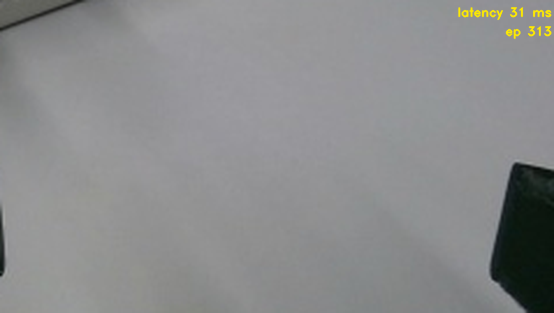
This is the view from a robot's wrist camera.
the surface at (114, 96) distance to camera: 28.8 cm
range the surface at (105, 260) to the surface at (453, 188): 15.9 cm
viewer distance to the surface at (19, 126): 27.1 cm
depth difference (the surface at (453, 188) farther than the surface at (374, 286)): 3.3 cm
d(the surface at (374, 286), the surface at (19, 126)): 20.7 cm
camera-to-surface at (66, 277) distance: 20.9 cm
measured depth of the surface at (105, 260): 21.5 cm
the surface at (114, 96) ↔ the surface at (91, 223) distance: 9.1 cm
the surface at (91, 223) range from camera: 22.8 cm
